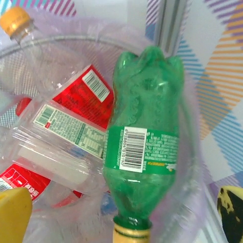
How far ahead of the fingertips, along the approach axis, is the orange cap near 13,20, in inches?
6.0 in

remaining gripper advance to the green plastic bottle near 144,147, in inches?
2.1 in

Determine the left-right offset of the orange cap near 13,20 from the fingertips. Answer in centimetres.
10.8 cm left

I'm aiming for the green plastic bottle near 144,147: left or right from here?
right

